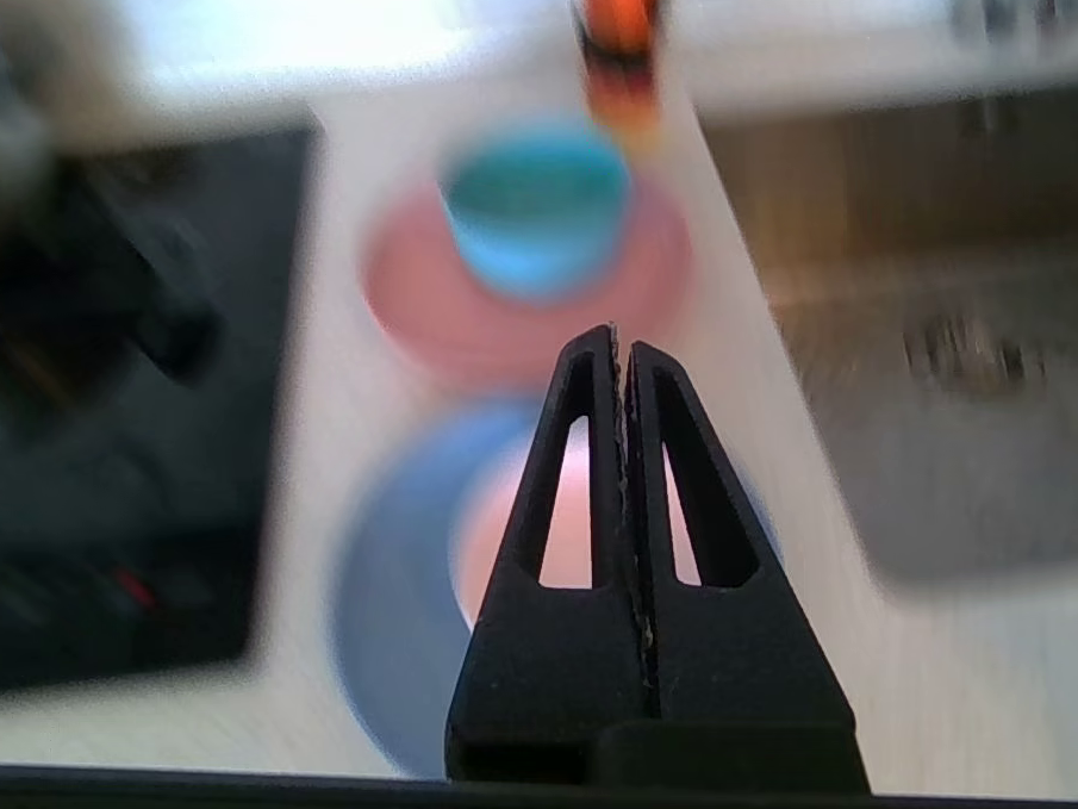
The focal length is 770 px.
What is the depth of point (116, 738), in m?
0.329
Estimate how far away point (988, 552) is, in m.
0.577
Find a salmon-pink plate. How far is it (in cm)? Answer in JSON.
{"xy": [480, 336], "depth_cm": 44.2}
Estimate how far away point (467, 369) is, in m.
0.424
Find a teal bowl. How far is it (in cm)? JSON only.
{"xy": [539, 187], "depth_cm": 49.0}
